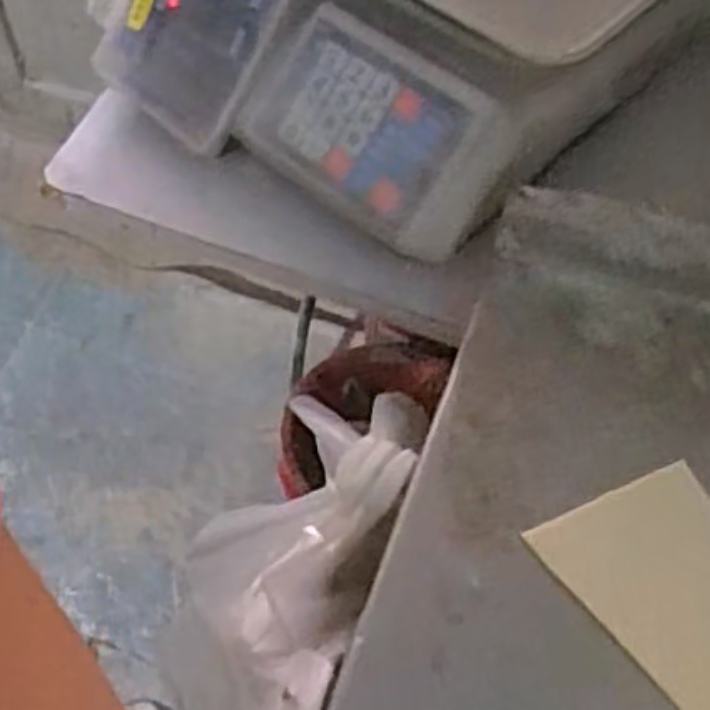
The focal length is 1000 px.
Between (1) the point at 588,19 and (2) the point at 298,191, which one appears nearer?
(1) the point at 588,19

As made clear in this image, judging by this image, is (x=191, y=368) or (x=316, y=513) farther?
(x=191, y=368)

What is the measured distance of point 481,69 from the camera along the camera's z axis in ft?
1.81

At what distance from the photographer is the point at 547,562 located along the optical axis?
46.9cm

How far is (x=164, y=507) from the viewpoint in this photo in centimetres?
135.1

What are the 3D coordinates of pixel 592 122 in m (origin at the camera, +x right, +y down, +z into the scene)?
(0.139, -0.137, 0.595)

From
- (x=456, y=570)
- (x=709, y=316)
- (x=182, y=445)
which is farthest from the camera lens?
(x=182, y=445)

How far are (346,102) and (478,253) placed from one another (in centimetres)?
11.8

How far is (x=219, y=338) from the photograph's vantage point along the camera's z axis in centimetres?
149.3

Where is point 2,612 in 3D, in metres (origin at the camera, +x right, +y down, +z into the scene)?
(-0.106, 0.078, 0.298)

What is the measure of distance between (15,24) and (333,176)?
3.559 ft

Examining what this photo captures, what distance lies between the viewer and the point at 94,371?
1.47m

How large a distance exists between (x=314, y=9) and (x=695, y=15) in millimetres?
235

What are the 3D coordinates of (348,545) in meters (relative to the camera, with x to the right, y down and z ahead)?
(-0.004, 0.096, 0.520)

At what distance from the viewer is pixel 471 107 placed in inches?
21.65

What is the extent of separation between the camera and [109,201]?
2.096ft

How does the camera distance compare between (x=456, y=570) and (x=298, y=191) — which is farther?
(x=298, y=191)

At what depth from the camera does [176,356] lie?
1.49 metres

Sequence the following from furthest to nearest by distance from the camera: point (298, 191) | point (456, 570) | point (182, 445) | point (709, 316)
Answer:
point (182, 445)
point (298, 191)
point (709, 316)
point (456, 570)

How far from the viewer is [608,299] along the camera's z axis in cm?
53.1

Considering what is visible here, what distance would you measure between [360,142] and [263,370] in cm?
91.3

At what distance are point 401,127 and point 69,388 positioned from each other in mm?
1011

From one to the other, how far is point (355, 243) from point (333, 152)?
5.5 centimetres
